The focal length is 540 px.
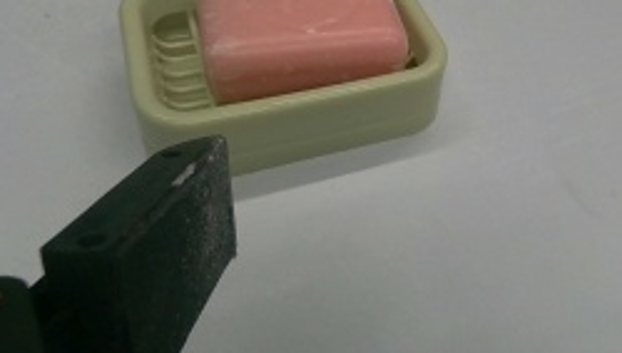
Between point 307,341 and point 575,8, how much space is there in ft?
0.762

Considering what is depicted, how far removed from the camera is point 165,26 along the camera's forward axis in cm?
24.0

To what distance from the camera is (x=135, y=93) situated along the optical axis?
0.198 m

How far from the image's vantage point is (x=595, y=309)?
18.6cm

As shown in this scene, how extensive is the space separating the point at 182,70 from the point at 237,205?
0.198 feet

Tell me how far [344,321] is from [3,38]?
196 millimetres

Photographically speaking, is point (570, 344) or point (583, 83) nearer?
point (570, 344)

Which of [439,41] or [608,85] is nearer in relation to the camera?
[439,41]

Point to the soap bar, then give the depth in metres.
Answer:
(299, 28), 0.199 metres

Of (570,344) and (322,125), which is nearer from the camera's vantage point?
(570,344)

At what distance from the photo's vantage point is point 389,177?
21.7cm

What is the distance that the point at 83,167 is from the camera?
0.219 metres

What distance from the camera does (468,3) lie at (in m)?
0.280

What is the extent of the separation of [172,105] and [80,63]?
6.5 centimetres

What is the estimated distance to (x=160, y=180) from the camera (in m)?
0.085

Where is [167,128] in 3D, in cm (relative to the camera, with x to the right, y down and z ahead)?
(-4.8, -1.7, 19.3)

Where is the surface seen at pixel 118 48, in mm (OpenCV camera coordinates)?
(-85, -58, 254)

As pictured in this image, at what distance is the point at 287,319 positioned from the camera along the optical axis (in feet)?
0.610
